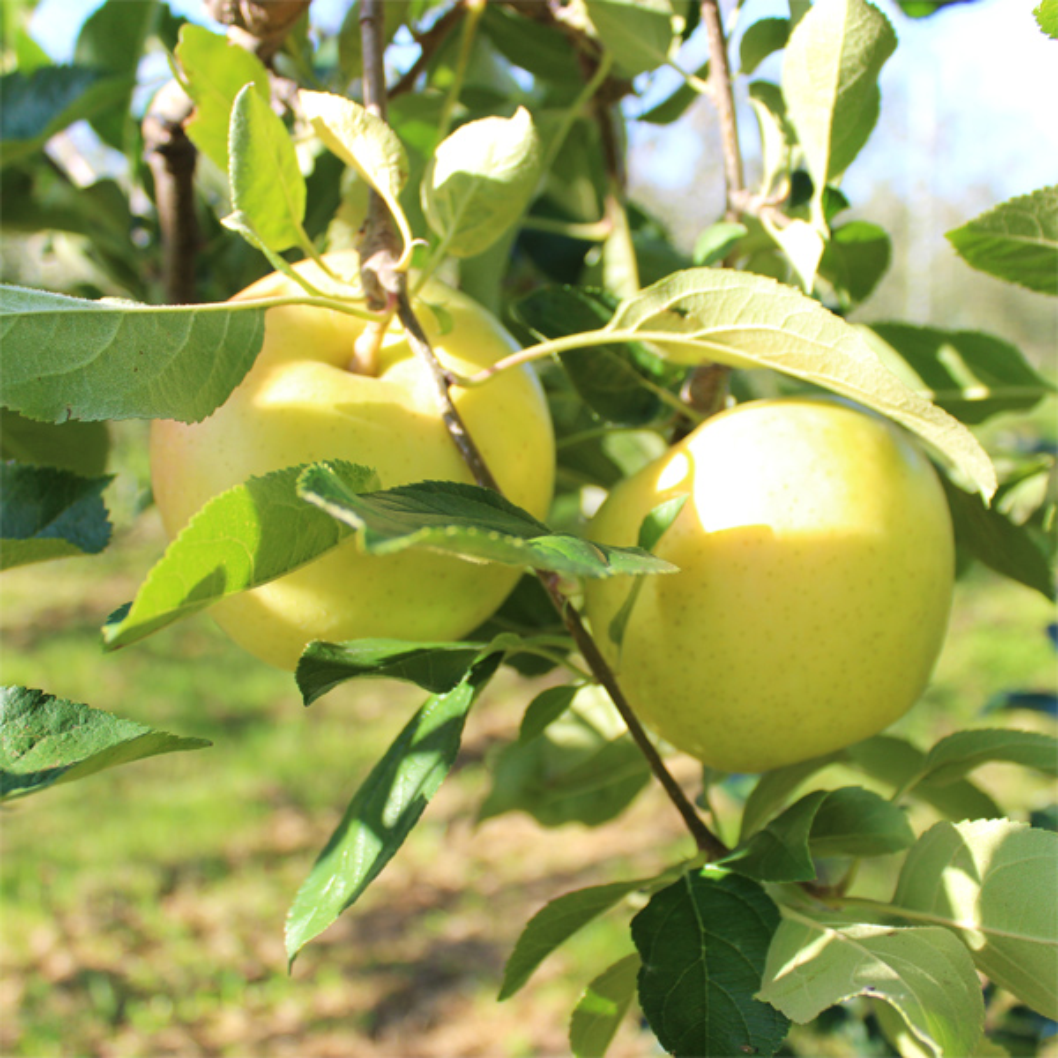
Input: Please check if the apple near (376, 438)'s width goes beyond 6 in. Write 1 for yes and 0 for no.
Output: 0
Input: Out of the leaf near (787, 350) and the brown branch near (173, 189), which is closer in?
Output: The leaf
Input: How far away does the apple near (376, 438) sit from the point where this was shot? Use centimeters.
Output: About 29 cm
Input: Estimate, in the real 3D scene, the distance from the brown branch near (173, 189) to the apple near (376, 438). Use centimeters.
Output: About 15 cm
